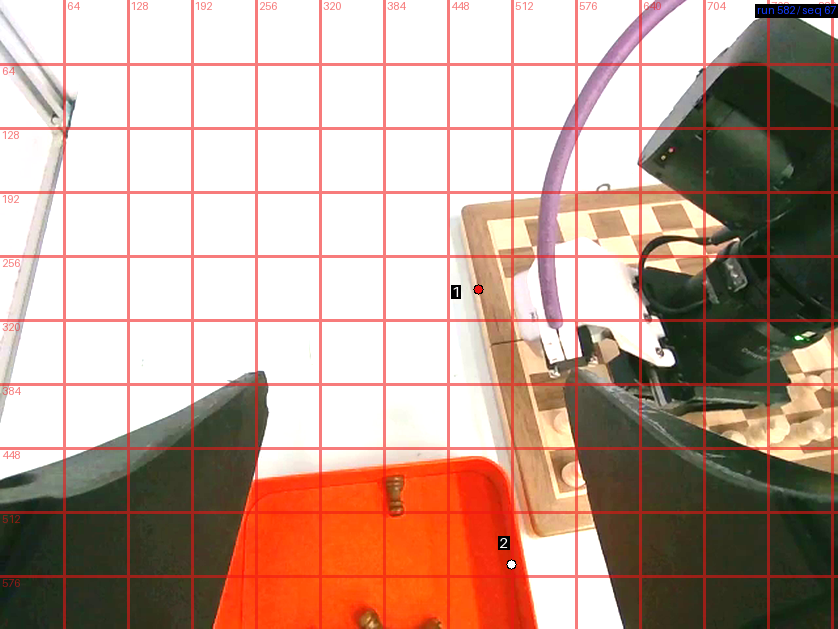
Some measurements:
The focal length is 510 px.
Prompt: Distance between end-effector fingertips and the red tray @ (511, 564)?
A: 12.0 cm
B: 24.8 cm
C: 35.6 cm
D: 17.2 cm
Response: B

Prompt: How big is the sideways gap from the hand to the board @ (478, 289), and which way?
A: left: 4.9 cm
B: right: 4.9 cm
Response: B

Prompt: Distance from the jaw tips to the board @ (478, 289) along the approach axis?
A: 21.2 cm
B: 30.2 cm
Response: A

